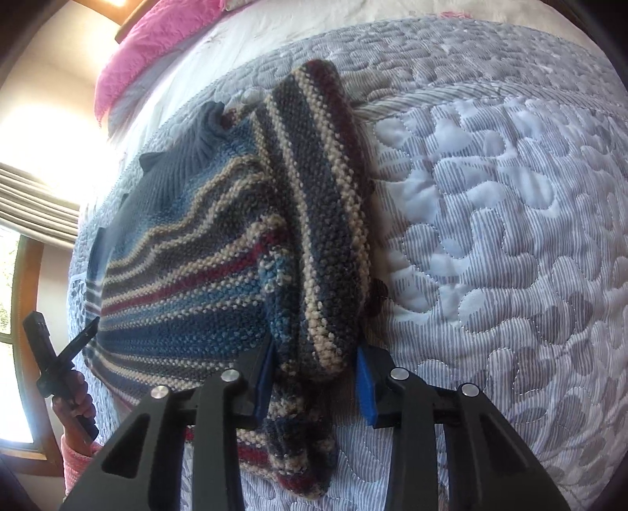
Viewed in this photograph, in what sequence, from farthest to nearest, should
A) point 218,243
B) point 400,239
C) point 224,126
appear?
point 224,126 > point 218,243 > point 400,239

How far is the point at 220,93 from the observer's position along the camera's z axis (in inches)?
7.92

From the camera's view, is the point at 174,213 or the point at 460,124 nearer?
the point at 460,124

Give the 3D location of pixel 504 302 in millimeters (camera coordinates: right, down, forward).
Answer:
(86, 16, 82)

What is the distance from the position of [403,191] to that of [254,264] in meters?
0.087

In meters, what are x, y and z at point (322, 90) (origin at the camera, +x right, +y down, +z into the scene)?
(0.005, -0.102, 0.111)

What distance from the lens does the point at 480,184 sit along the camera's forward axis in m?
0.093

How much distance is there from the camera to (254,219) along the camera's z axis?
5.04 inches

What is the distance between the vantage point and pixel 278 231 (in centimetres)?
12.4

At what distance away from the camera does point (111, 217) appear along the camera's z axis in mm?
362

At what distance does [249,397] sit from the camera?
0.069 m

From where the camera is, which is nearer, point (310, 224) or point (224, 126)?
point (310, 224)

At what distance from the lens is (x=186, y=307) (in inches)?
5.78

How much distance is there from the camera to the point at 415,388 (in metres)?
0.067

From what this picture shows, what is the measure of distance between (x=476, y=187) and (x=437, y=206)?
0.025 meters

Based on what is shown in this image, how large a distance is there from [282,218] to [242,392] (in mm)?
89

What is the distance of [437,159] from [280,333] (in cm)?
11.8
